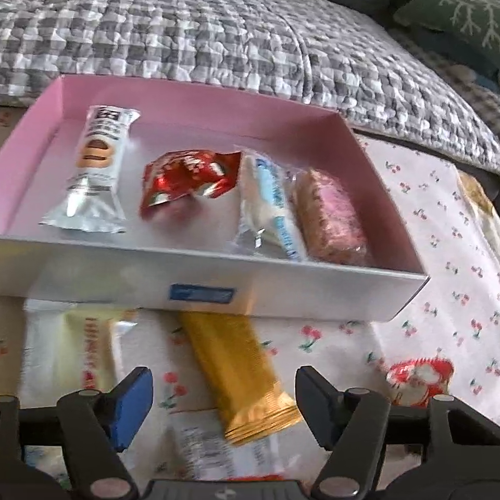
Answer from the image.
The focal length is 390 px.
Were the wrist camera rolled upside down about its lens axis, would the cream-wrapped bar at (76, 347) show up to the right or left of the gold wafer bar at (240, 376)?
Right.

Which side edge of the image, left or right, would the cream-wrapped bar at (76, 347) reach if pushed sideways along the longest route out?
Right.

